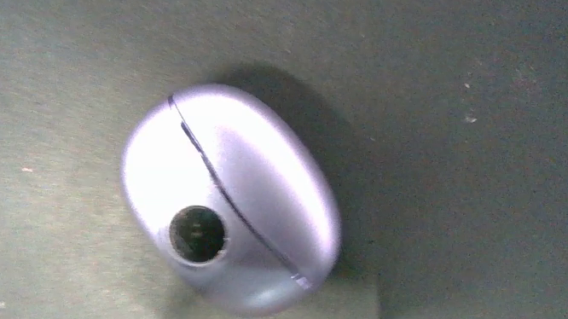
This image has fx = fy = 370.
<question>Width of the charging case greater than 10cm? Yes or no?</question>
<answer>No</answer>
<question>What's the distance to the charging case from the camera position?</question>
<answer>Roughly 8.8cm</answer>
